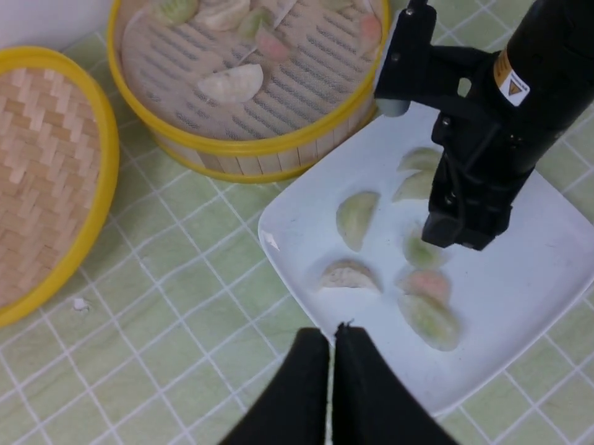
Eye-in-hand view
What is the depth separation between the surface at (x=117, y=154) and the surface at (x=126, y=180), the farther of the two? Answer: ~0.07 meters
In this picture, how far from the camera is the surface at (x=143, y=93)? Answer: ~0.51 meters
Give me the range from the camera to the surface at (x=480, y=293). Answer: ~0.47 meters
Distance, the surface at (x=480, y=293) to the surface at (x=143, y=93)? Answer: ~0.34 meters
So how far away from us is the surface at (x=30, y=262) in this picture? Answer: ~0.48 meters
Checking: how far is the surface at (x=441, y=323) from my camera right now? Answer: ~0.44 meters
